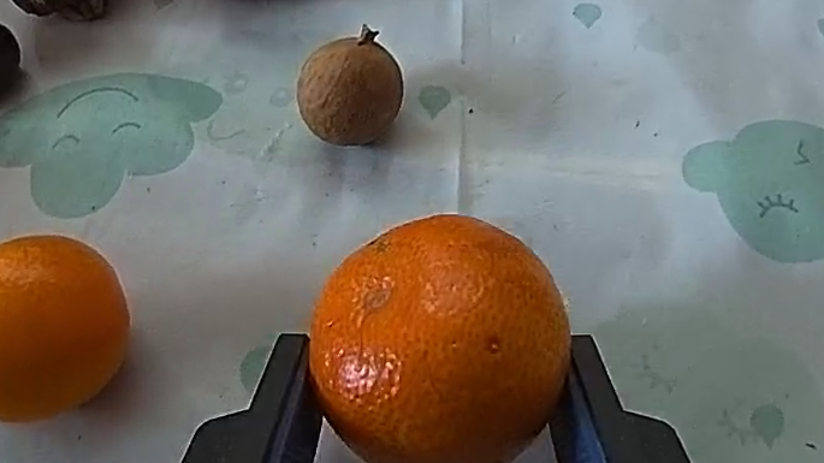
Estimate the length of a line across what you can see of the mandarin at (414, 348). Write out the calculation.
Physical size ≈ 3.7 cm
Opposite edges: (309, 348), (570, 348)
Apparent size = 570 - 309 = 261 px
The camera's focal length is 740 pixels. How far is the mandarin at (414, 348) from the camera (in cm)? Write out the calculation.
Depth = focal length * physical size / apparent size = 740 * 3.7 / 261 = 10.5 cm
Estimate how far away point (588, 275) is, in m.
0.152
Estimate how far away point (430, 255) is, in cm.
10.5
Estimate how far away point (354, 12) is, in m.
0.200
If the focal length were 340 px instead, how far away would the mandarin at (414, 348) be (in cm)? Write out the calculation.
Depth = focal length * physical size / apparent size = 340 * 3.7 / 261 = 4.8 cm
